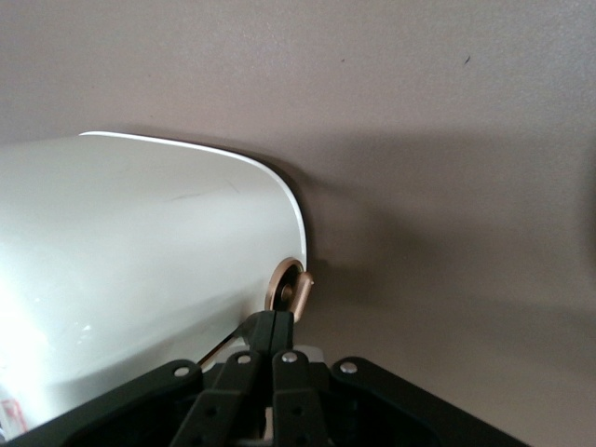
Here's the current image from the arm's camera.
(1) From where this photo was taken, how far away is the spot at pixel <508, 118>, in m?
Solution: around 0.164 m
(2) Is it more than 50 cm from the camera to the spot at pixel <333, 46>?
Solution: nope
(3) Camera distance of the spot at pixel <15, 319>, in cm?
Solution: around 10.1 cm
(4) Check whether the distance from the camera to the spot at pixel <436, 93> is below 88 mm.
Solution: nope
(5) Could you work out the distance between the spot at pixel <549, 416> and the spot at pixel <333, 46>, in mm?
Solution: around 232 mm
